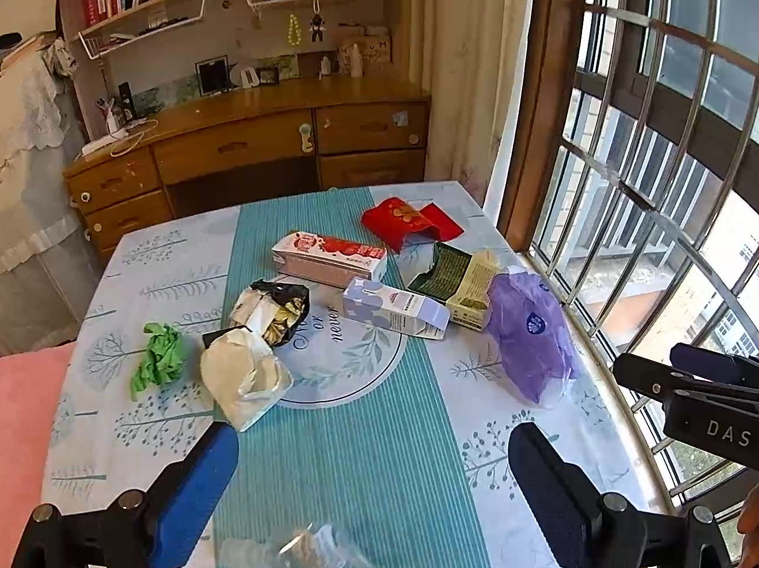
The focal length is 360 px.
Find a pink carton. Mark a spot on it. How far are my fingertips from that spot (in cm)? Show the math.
Where the fingertips would meet: pixel (368, 422), depth: about 13.1 cm
Pink carton: pixel (333, 261), depth: about 40.6 cm
Ahead = object depth - fingertip depth = 40.6 - 13.1 = 27.5 cm
Right of the fingertips: about -4.1 cm
Down from the fingertips: about -11.4 cm
Straight-line distance = sqrt(ahead^2 + right^2 + down^2) = sqrt(27.5^2 + (-4.1)^2 + (-11.4)^2) = 30.1 cm
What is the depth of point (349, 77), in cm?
106.6
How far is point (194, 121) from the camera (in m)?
0.813
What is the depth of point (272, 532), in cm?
25.3
